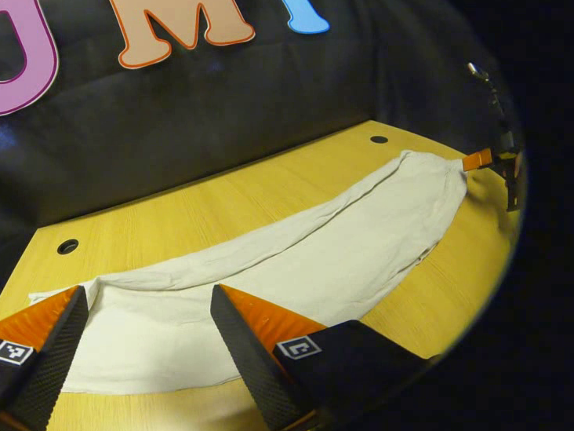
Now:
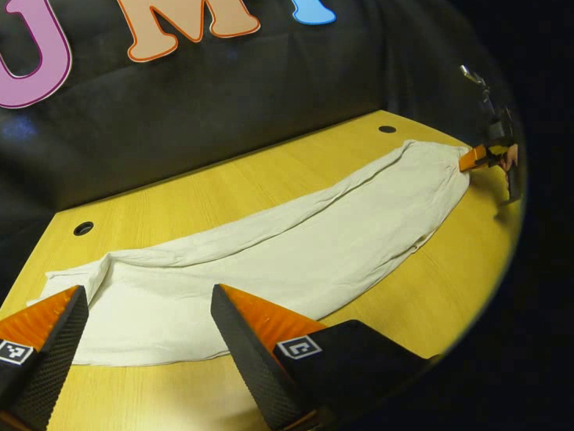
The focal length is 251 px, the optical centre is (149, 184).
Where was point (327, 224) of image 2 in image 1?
[329, 239]
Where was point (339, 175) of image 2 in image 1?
[336, 188]
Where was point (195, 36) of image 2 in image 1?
[189, 43]
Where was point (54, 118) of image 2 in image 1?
[37, 127]
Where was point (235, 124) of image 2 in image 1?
[227, 136]
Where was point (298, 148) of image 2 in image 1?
[290, 161]
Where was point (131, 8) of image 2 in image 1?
[124, 11]
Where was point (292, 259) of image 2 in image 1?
[297, 278]
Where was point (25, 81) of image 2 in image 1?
[7, 86]
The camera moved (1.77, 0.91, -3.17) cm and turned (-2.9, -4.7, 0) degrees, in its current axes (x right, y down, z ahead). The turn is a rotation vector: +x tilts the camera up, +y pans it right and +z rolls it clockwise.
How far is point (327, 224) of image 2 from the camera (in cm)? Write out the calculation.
Match in image 1: (329, 239)
Lens distortion: too large to triangulate
Depth by eye ≈ 28.5 cm
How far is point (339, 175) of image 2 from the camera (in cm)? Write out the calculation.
Match in image 1: (336, 188)
Lens distortion: too large to triangulate
Depth by eye ≈ 36.9 cm
